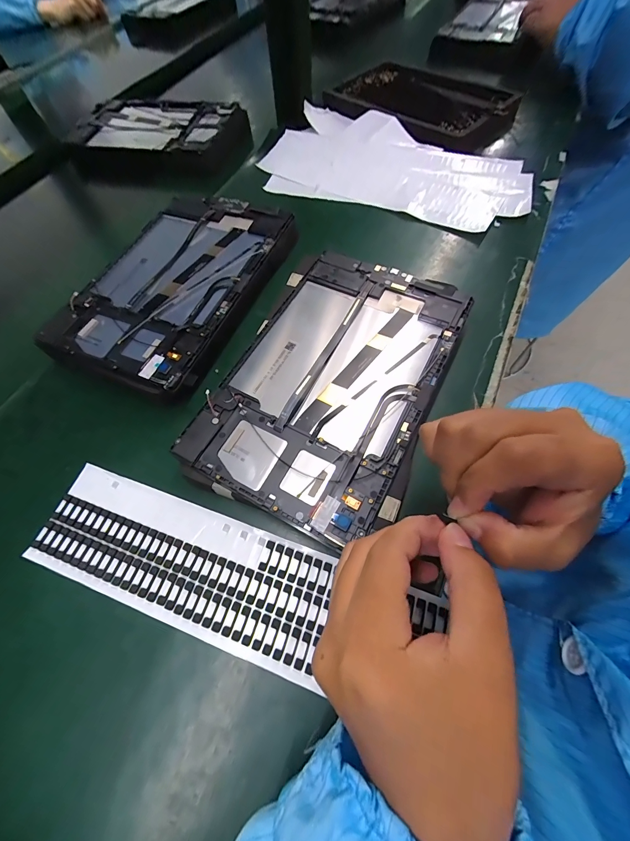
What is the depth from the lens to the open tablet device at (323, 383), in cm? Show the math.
Edges: (395, 268), (279, 519)
Real span across the line of sight ≈ 22.8 cm
Span in the image = √((395 − 279)² + (519 − 268)²) = 277 px
Focal length ≈ 330 px
Distance = focal length × real span / span in the image = 330 × 22.8 / 277 = 27.2 cm
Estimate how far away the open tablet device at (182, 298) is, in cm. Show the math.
Edges: (233, 199), (109, 378)
Real span across the line of sight ≈ 21.8 cm
Span in the image = √((233 − 109)² + (378 − 199)²) = 218 px
Distance = focal length × real span / span in the image = 330 × 21.8 / 218 = 33.0 cm
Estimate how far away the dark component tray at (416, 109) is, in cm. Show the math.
Edges: (322, 92), (502, 136)
Real span across the line of sight ≈ 27.2 cm
Span in the image = √((502 − 322)² + (136 − 92)²) = 185 px
Distance = focal length × real span / span in the image = 330 × 27.2 / 185 = 48.5 cm
